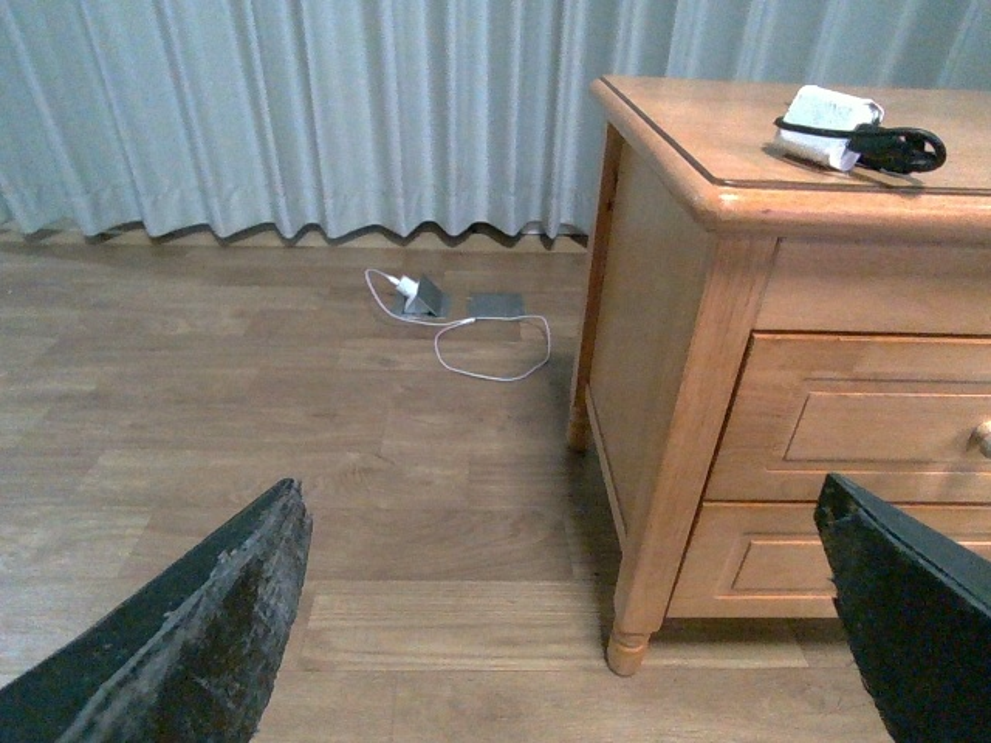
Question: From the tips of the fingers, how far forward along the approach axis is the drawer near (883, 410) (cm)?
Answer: 28.5 centimetres or so.

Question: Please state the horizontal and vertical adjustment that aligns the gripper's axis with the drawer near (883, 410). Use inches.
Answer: It's 10.4 inches to the right and 6.5 inches down in the gripper's frame.

